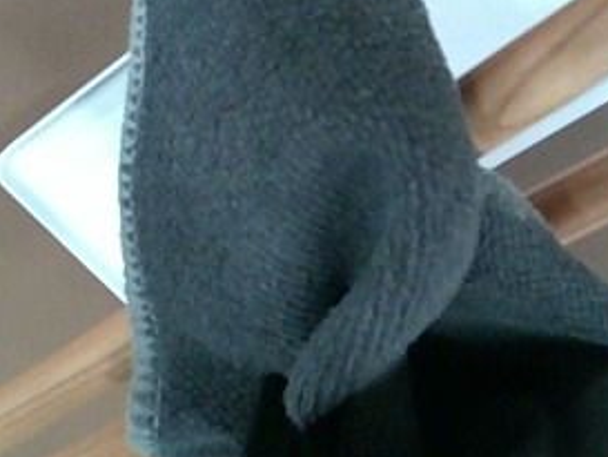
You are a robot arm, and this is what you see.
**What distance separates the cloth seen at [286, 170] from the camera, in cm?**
16.0

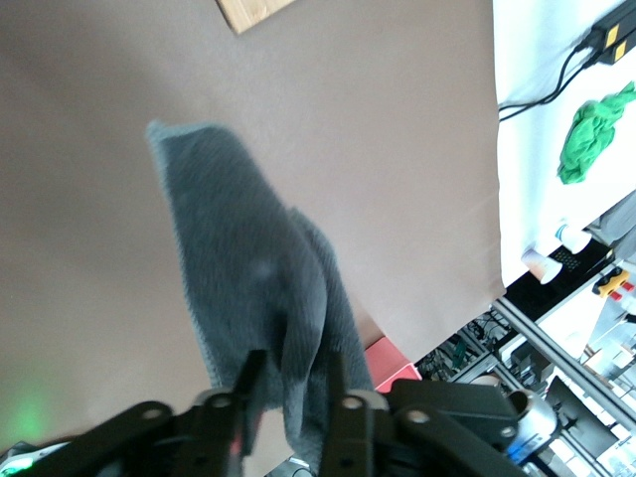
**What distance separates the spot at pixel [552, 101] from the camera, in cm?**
73.1

